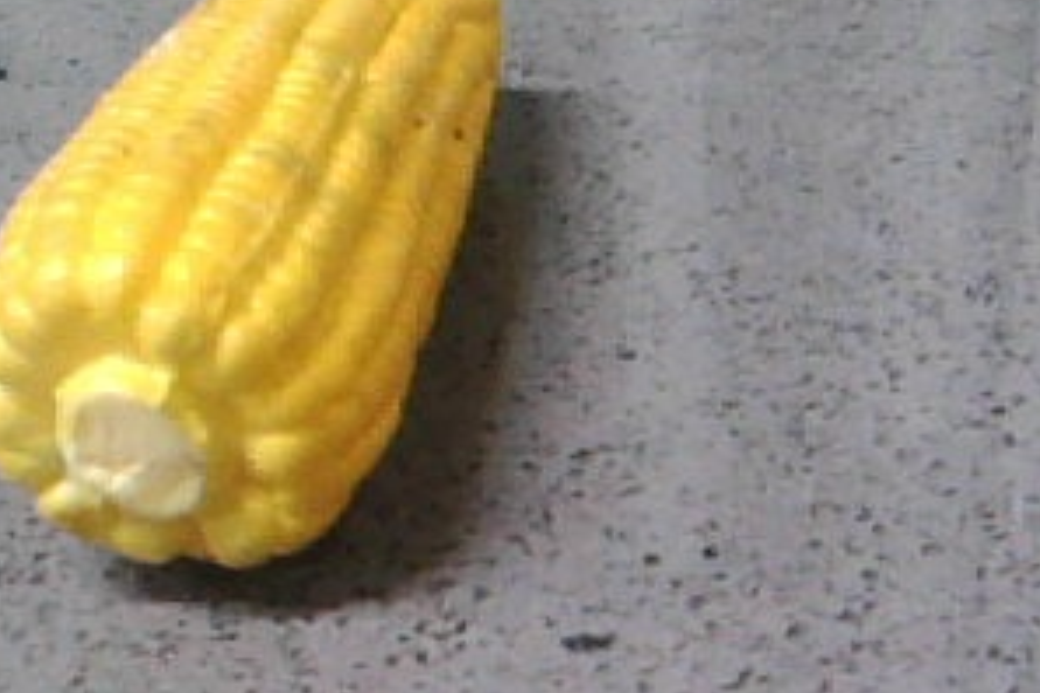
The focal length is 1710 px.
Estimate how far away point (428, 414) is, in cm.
24.8
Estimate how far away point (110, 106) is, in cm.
22.0
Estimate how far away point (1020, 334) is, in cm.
26.3
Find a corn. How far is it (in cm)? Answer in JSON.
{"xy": [201, 313], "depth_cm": 18.7}
